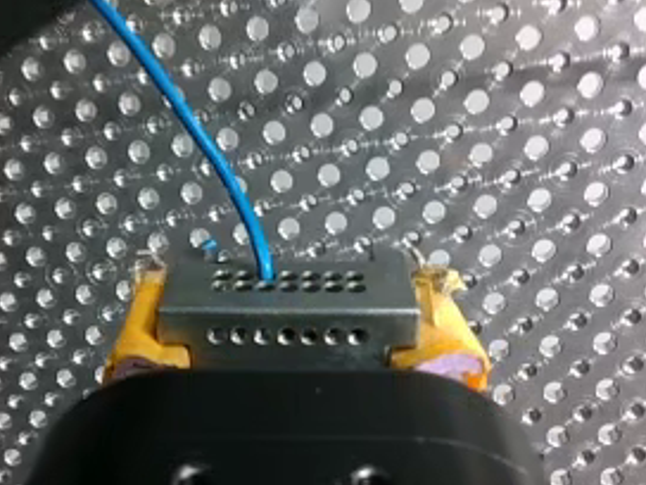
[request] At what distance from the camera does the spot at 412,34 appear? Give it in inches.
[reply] approximately 10.8 inches
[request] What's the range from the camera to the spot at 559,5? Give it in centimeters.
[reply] approximately 26.5 centimeters
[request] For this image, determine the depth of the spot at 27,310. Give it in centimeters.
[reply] approximately 33.0 centimeters
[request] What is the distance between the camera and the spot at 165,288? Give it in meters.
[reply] approximately 0.122 meters
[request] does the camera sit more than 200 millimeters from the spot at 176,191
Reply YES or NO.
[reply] YES
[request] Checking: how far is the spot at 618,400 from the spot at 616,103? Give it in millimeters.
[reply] approximately 120 millimeters
